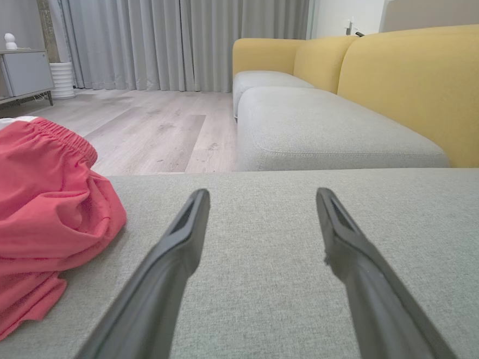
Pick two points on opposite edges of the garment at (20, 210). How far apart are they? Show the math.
Physical size ≈ 16.2 cm
Endpoints: (20, 116), (20, 324)
Apparent size = 324 - 116 = 208 px
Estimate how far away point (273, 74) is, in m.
2.344
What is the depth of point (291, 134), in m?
0.713
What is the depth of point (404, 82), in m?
0.979
